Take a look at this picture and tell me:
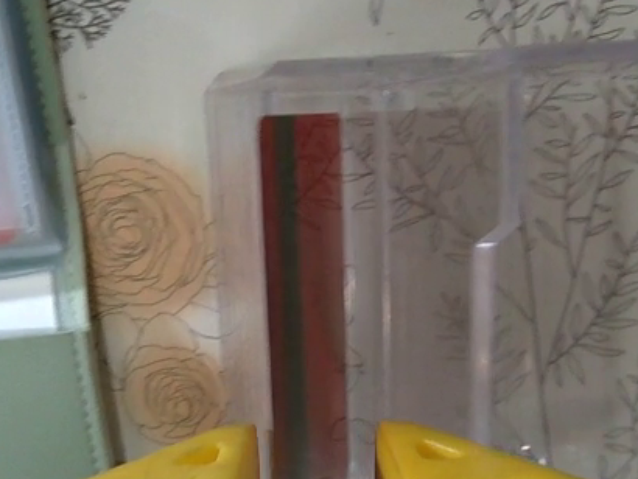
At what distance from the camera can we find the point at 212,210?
0.464 feet

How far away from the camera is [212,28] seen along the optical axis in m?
0.133

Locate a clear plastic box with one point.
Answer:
(620, 313)

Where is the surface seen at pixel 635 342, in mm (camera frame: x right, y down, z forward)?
(75, 24, 145)

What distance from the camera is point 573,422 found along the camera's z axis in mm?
149

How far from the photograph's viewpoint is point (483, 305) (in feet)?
0.472

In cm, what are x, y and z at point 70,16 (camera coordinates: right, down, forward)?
(-5.6, -5.0, 13.3)

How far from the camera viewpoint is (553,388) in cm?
14.8

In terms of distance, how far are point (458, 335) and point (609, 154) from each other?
0.176 feet

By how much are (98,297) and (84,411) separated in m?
0.028

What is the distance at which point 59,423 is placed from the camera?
14.7cm

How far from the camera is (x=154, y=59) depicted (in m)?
0.135

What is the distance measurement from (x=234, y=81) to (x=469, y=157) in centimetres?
5.5

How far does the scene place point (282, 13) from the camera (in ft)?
0.433

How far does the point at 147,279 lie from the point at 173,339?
1.6cm

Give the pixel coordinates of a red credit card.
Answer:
(304, 313)
